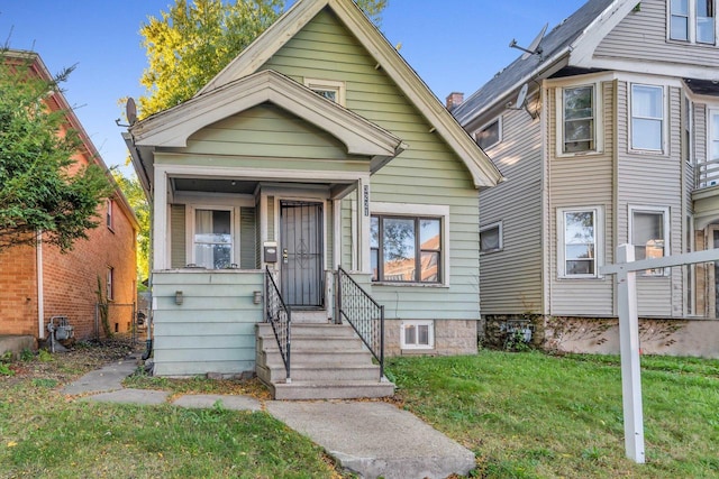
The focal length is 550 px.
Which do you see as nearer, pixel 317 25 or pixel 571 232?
pixel 317 25

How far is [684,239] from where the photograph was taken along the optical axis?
1302cm

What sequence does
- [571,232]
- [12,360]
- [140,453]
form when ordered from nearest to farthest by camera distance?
1. [140,453]
2. [12,360]
3. [571,232]

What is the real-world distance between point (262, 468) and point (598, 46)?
39.2 feet

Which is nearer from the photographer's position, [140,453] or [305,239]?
[140,453]

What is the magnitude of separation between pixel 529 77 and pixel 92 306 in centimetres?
1293

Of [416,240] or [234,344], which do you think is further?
[416,240]

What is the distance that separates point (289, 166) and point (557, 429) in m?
5.09

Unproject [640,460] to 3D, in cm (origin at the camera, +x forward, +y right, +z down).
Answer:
(501, 255, 201)

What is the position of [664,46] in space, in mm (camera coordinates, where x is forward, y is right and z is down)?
(13047, 7208, -4567)

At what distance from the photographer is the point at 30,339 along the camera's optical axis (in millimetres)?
9805

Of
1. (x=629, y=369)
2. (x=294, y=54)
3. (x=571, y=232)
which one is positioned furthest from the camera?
(x=571, y=232)

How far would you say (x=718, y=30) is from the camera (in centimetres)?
1338

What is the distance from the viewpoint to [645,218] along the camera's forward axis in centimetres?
1301

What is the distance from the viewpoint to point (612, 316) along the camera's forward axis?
12398mm

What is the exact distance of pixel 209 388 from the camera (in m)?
7.11

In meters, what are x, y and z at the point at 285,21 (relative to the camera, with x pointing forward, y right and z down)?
(10.30, -1.37, -4.07)

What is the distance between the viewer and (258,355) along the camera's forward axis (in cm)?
782

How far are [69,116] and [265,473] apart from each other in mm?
10113

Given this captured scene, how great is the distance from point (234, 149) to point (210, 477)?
5.15 m

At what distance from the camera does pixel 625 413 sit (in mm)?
5180

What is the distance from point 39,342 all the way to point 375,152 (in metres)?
7.19

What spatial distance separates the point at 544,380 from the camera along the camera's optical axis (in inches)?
314
